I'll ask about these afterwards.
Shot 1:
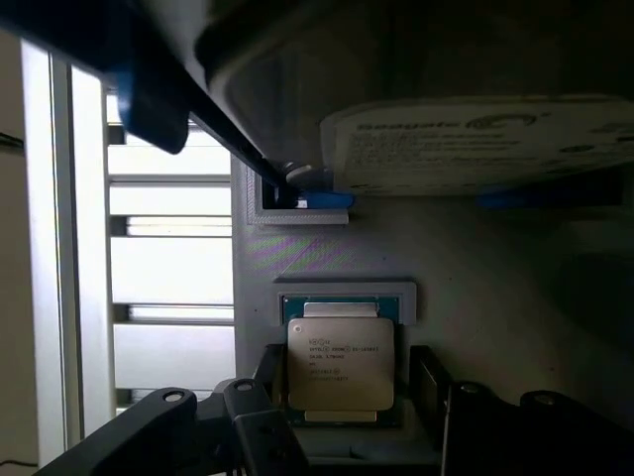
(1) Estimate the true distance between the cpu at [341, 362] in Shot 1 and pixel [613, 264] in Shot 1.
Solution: approx 11.8 cm
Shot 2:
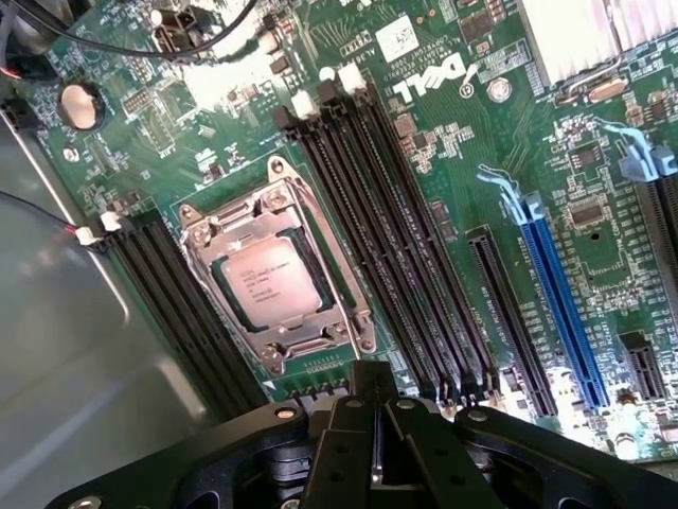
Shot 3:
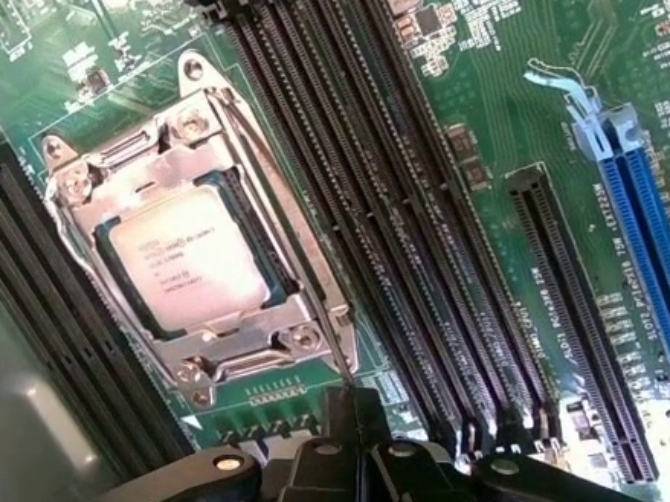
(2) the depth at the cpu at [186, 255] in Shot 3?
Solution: Maybe 17.6 cm.
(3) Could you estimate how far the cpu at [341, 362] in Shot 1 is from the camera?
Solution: Maybe 14.8 cm.
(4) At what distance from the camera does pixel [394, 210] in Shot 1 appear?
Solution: It's 15.9 cm away.
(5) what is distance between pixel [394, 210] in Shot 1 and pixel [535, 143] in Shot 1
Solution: Somewhere around 9.8 cm.
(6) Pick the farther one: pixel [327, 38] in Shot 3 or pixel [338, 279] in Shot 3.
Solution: I'd go with pixel [338, 279] in Shot 3.
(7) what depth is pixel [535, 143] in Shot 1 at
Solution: That's 6.1 cm.
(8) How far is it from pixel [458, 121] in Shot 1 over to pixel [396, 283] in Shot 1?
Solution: Straight line: 10.7 cm.
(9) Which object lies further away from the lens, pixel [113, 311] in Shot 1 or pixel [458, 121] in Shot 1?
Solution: I'd go with pixel [113, 311] in Shot 1.
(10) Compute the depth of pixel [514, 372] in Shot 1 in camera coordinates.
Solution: Somewhere near 16.3 cm.
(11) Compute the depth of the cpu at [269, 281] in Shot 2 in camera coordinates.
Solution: Looks like 20.1 cm.
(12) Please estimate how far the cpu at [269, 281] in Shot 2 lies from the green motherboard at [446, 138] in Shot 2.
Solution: 10.2 cm or so.
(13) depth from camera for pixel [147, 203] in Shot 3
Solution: About 17.4 cm from the camera.
